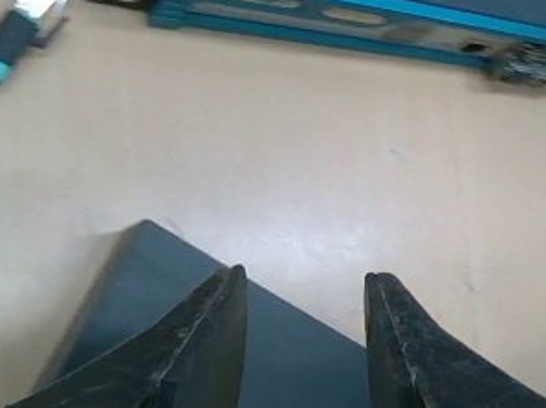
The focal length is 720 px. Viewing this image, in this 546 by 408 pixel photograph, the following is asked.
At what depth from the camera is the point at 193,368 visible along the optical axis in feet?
0.311

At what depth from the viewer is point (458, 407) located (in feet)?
0.248

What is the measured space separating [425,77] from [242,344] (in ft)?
0.617

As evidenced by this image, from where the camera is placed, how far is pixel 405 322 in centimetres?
10.8

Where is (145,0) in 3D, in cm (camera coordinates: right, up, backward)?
(-4.1, 6.6, -23.8)

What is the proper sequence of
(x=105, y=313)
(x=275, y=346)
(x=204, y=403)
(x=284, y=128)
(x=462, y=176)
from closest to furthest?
1. (x=204, y=403)
2. (x=105, y=313)
3. (x=275, y=346)
4. (x=284, y=128)
5. (x=462, y=176)

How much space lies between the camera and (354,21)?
0.246m

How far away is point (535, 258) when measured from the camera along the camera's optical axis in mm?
307

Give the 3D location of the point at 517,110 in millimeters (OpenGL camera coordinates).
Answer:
(111, 42, -317)

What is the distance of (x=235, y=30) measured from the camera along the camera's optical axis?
10.09 inches

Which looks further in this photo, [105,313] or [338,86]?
[338,86]

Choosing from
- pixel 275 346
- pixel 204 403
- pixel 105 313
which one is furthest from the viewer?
pixel 275 346

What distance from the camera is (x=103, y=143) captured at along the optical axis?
233 mm

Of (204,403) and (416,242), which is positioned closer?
(204,403)

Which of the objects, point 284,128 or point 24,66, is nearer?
point 24,66

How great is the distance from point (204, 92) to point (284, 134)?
33 millimetres

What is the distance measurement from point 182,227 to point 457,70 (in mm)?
143

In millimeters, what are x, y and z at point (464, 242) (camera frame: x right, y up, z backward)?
(79, -16, -291)

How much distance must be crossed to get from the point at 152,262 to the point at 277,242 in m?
0.059

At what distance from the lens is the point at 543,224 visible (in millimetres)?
312

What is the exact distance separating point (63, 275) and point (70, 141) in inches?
1.63

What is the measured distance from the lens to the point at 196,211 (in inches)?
9.56

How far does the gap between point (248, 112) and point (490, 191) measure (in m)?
0.114
